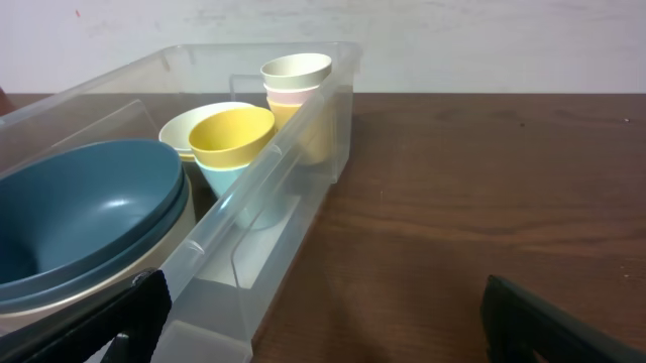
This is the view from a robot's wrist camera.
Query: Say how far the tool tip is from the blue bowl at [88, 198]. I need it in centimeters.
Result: 30.9
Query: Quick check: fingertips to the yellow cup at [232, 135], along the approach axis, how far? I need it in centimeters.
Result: 21.8
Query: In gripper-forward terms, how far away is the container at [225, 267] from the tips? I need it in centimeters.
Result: 6.1
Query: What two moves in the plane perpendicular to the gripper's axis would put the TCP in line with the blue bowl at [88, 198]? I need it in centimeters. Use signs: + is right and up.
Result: [-22.2, -7.3]
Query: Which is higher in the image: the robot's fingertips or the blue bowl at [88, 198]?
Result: the blue bowl at [88, 198]
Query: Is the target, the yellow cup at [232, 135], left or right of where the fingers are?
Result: left
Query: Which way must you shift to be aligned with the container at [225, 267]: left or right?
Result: left
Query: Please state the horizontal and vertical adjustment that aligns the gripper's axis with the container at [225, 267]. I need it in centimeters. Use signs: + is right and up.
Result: [-4.8, -3.9]
